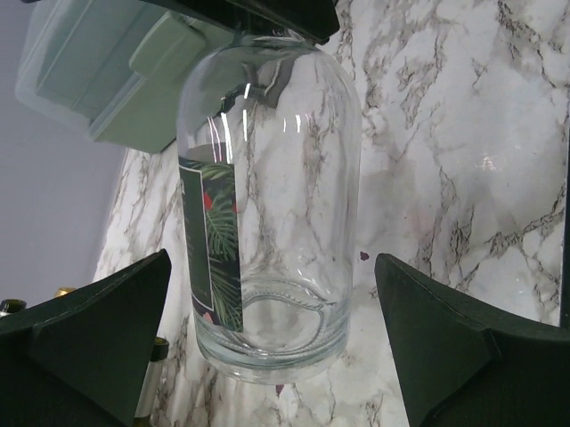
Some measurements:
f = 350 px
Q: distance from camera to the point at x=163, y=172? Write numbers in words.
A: Twenty-three inches
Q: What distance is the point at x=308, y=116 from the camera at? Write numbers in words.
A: Five inches
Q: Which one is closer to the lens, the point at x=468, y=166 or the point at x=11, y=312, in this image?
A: The point at x=468, y=166
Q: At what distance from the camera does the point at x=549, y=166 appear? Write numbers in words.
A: Nine inches
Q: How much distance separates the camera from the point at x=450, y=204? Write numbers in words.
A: Eleven inches
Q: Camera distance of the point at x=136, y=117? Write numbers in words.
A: Twenty inches
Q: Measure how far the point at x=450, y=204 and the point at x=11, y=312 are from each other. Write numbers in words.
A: Twenty inches
